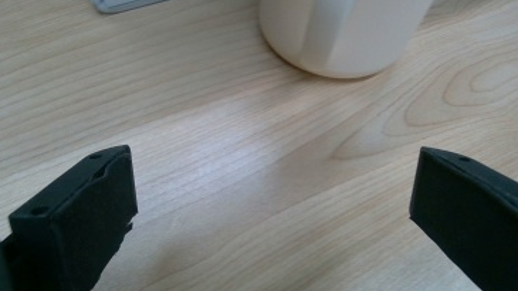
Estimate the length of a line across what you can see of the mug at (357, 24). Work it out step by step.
True size ~ 7.8 cm
Endpoints: (260, 24), (417, 24)
Size in pixels = 417 - 260 = 157 px
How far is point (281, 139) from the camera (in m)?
0.14
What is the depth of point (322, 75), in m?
0.16
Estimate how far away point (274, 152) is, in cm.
14.1
